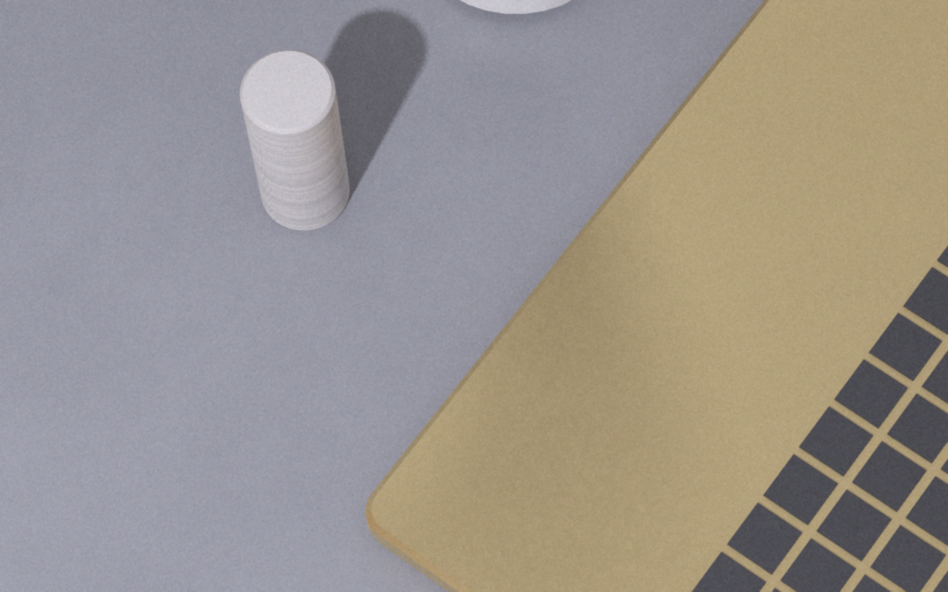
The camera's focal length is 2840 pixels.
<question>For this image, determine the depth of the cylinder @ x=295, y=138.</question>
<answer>83.8cm</answer>
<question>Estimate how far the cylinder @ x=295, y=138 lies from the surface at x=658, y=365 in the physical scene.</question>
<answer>13.1cm</answer>
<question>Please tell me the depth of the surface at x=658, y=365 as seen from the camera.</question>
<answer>86.3cm</answer>
